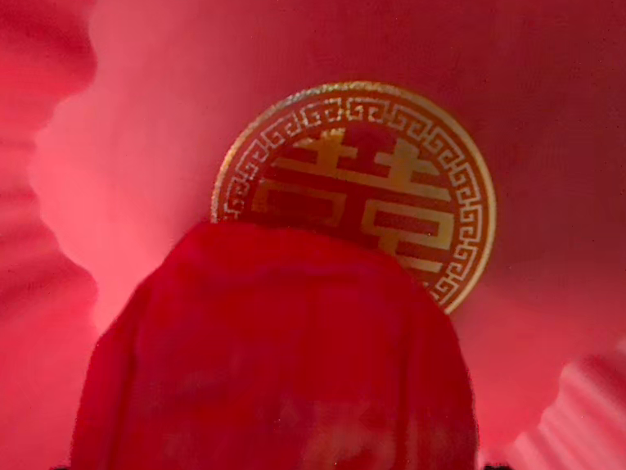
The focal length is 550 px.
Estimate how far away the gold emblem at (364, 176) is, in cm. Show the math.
Real span: about 5.6 cm
Edges: (245, 130), (494, 227)
Span in pixels = sqrt((494 - 245)^2 + (227 - 130)^2) = 267 px
Distance = focal length * real span / span in pixels = 550 * 5.6 / 267 = 11.5 cm
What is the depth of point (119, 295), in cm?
13.3
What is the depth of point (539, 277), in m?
0.122
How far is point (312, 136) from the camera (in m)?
0.113
